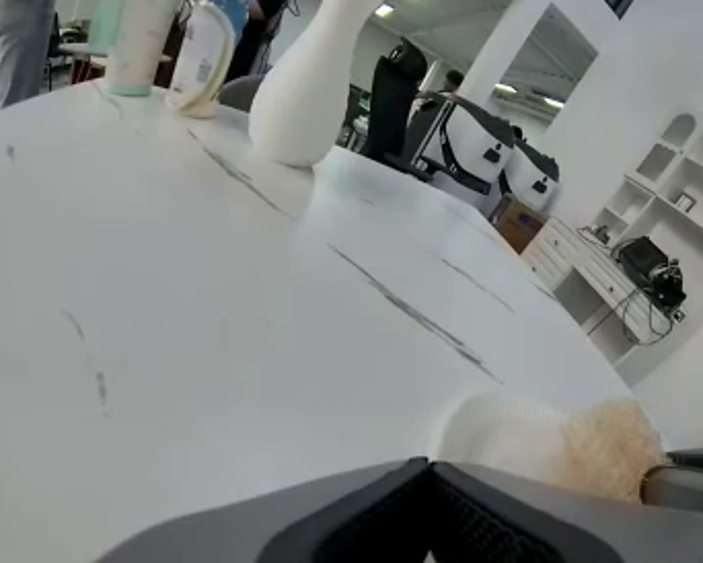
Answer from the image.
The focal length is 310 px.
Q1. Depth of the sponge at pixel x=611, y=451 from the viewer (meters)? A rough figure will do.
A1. 0.11 m

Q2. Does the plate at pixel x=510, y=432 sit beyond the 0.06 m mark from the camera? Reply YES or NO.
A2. YES

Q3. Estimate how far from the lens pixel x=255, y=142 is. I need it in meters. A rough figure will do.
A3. 0.34 m

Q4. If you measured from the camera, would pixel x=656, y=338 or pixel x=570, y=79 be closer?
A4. Pixel x=656, y=338

